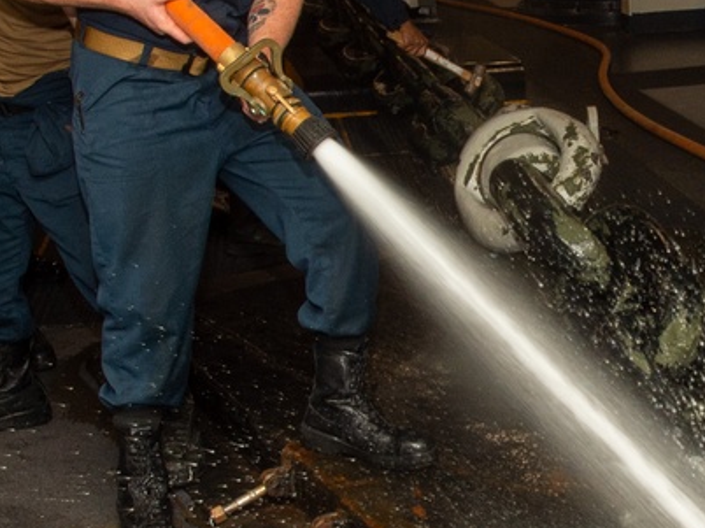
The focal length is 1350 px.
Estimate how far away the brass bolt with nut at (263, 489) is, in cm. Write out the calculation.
Endpoints: (208, 512), (294, 477)
Actual span ~ 21.7 cm
Span in pixels = sqrt((294 - 208)**2 + (512 - 477)**2) = 93 px
Distance = focal length * actual span / span in pixels = 1350 * 21.7 / 93 = 315.0 cm
